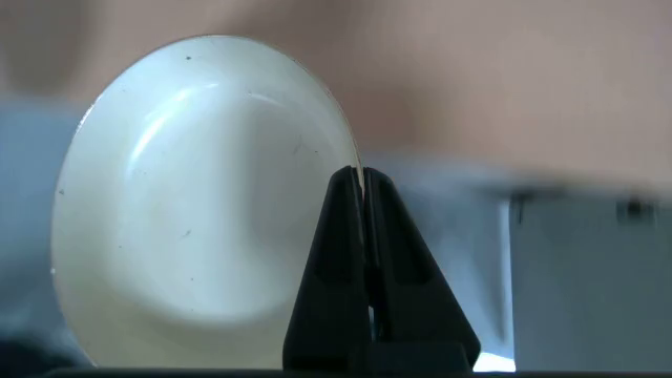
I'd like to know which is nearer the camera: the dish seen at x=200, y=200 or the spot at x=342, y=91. the dish seen at x=200, y=200
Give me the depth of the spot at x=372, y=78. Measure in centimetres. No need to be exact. 26 centimetres
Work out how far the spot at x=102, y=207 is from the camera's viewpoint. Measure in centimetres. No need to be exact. 18 centimetres
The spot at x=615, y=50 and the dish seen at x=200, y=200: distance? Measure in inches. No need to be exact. 11 inches
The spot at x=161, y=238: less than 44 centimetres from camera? yes
